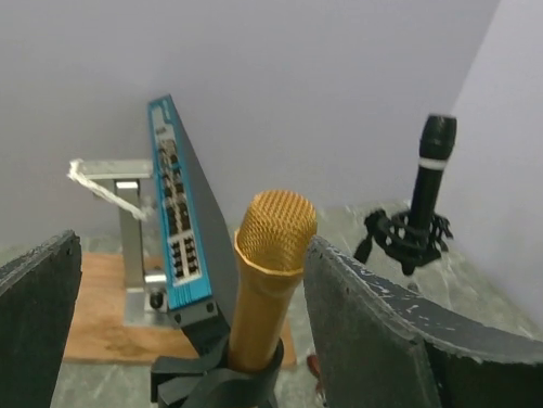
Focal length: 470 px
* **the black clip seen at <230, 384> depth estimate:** 0.32 meters
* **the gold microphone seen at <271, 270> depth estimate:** 0.26 meters
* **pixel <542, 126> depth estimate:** 0.92 meters
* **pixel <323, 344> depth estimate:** 0.12 meters
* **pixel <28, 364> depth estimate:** 0.10 meters
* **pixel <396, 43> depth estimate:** 0.93 meters
